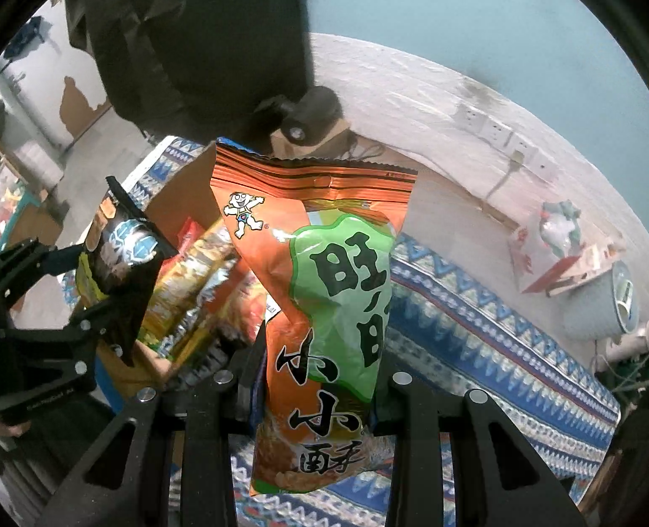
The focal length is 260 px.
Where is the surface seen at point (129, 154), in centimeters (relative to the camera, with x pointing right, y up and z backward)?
(-105.1, 59.5, -102.1)

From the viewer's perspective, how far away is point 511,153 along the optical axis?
1.829 feet

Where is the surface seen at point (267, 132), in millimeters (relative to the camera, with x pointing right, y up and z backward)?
(-190, 442, -783)

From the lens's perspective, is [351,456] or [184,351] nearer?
[351,456]

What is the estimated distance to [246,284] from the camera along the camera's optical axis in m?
0.211

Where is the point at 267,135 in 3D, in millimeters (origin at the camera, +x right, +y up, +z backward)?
(-189, 436, -794)

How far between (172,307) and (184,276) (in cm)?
3.6

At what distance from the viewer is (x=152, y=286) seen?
13.6 centimetres

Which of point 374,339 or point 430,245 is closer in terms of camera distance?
point 374,339

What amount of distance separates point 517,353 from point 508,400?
0.067 meters

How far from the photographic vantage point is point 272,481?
0.241ft

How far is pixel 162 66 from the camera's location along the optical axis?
0.348 meters

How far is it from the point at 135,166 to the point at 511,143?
1.537m

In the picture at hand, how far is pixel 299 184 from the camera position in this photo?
0.085 meters

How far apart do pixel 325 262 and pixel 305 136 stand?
0.762 m

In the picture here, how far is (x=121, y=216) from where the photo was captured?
0.124 metres

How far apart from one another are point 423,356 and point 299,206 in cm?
26.0

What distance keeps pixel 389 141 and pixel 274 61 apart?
0.477 m

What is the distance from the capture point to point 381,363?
86 millimetres

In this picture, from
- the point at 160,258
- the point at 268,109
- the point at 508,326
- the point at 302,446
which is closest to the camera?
the point at 302,446

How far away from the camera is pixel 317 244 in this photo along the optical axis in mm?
75

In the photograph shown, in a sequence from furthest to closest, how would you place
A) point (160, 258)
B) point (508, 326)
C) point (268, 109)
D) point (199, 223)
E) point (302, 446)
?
point (268, 109) → point (199, 223) → point (508, 326) → point (160, 258) → point (302, 446)

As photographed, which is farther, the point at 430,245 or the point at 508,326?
the point at 430,245
